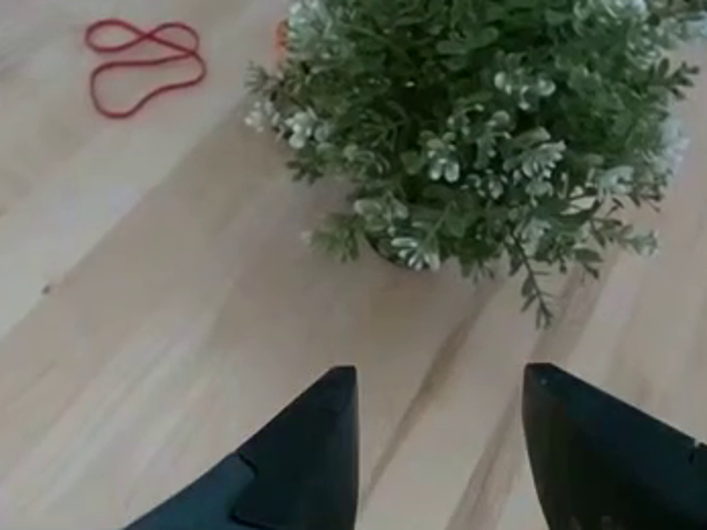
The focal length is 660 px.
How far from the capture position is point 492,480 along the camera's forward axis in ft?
1.129

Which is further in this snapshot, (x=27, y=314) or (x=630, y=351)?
(x=630, y=351)

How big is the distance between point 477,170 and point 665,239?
27.0 centimetres

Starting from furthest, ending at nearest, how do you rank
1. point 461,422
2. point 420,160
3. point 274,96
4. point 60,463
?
point 461,422 > point 60,463 > point 274,96 > point 420,160

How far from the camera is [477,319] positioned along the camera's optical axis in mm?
386

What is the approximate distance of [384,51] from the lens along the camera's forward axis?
0.252 m

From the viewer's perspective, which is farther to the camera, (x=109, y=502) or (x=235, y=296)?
(x=235, y=296)

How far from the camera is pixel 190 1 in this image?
1.456ft

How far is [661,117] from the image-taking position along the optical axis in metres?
0.235

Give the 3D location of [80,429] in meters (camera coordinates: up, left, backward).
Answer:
(-0.076, 0.126, -0.307)

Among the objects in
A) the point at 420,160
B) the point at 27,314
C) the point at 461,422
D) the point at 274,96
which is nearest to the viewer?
the point at 420,160

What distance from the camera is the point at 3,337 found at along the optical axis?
1.041 ft

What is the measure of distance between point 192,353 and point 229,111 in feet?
0.518

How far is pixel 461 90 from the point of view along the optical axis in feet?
0.796

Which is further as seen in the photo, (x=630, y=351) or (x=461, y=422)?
(x=630, y=351)

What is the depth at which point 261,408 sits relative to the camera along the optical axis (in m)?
0.332

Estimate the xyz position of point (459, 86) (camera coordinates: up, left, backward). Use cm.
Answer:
(6.5, -3.9, -24.2)

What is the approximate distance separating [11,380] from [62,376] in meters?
0.022

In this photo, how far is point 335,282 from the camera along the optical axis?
1.226 feet

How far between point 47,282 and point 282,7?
0.820 ft

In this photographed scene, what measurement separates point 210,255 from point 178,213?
32mm

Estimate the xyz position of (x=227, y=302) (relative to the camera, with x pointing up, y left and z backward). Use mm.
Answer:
(-20, 67, -353)

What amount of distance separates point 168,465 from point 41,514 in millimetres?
55
